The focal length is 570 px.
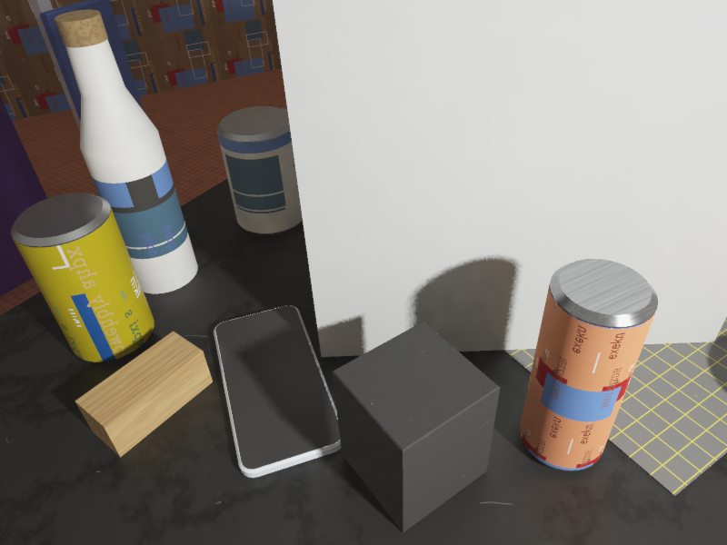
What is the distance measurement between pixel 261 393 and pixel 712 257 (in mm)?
328

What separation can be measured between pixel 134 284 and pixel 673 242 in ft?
1.281

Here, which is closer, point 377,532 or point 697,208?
point 377,532

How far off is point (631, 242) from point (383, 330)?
0.181m

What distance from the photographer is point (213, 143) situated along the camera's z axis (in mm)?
2608

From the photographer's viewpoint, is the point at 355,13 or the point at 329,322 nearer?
the point at 355,13

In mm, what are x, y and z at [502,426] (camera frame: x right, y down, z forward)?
(95, 106, 389)

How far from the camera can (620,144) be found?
0.332 metres

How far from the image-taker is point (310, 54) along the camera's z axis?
0.298 metres

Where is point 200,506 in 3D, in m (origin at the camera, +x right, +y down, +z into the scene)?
(-0.102, 0.146, 0.354)

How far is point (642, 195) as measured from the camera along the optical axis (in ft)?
1.162

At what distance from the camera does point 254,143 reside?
0.513 meters

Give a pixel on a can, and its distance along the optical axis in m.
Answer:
(261, 169), 0.529 m

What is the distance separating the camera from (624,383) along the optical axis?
30.9 centimetres

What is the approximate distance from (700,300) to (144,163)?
0.430m

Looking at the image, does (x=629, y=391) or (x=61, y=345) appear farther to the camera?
(x=61, y=345)

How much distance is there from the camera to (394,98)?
0.313 meters

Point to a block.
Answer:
(144, 392)

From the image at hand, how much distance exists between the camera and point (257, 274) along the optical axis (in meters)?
0.531

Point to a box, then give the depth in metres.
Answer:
(414, 421), 0.295 metres

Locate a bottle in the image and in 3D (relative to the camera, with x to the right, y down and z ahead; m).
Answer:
(127, 159), at (-0.181, -0.087, 0.435)
